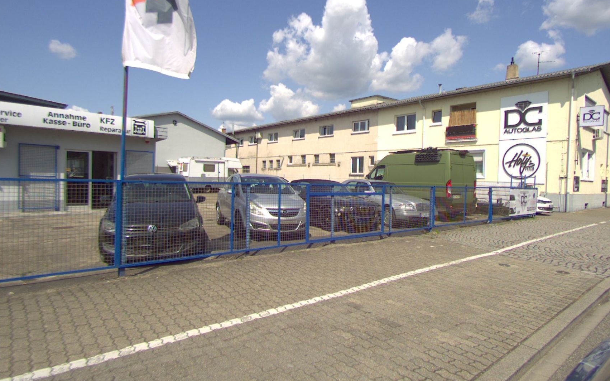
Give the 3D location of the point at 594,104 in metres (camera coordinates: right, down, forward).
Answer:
(17.20, -4.95, 21.07)

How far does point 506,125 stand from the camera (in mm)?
21425

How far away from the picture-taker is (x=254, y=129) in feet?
141

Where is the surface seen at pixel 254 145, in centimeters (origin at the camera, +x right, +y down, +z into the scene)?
(-617, -528, 4326)

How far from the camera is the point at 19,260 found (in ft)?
19.1

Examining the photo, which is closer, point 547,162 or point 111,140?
point 111,140

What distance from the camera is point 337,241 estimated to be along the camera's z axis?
787 cm

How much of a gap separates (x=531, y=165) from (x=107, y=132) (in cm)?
2150

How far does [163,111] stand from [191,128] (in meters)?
3.17

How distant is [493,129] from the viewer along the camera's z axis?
22065mm

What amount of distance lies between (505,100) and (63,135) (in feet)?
74.4

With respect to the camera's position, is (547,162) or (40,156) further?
(547,162)

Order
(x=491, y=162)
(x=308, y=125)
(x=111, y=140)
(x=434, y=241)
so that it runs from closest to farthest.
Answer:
(x=434, y=241)
(x=111, y=140)
(x=491, y=162)
(x=308, y=125)

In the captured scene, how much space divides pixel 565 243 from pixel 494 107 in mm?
15572

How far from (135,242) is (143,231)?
30 centimetres

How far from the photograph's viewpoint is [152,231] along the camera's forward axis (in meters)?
5.15

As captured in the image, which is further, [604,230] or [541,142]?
[541,142]

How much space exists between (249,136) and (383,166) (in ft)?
104

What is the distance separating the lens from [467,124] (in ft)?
75.4

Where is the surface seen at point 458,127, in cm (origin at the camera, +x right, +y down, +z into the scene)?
(1019, -404, 2350)

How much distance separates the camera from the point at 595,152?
2174 centimetres

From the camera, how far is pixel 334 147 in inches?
1289

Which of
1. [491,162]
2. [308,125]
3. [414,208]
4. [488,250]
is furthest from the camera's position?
[308,125]
